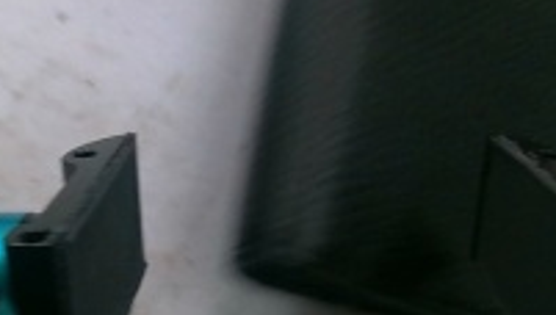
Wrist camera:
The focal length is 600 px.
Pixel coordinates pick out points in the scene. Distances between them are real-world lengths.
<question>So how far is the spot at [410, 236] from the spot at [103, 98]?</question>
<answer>Roughly 7.8 centimetres.</answer>
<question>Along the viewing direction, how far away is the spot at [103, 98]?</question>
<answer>Roughly 14.2 centimetres.</answer>
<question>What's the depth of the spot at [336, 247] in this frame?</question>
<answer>Roughly 12.6 centimetres.</answer>
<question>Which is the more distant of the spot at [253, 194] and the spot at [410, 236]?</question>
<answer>The spot at [253, 194].</answer>
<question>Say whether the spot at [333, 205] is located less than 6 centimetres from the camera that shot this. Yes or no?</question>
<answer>No.</answer>
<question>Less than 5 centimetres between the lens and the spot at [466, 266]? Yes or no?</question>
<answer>No.</answer>
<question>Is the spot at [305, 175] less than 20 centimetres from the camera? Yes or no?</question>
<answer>Yes.</answer>
